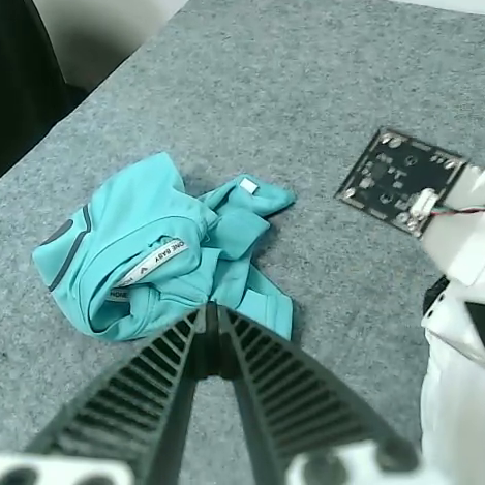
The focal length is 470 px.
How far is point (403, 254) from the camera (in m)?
0.341
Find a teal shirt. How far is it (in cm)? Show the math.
Pixel: (124, 258)
Edge pixels: (36, 247), (254, 247)
Size in the image = 254 - 36 = 218 px
Actual size ~ 16.1 cm
Distance from the camera = focal length * actual size / size in the image = 470 * 16.1 / 218 = 34.7 cm
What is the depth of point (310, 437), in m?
0.081
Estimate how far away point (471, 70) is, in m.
0.429
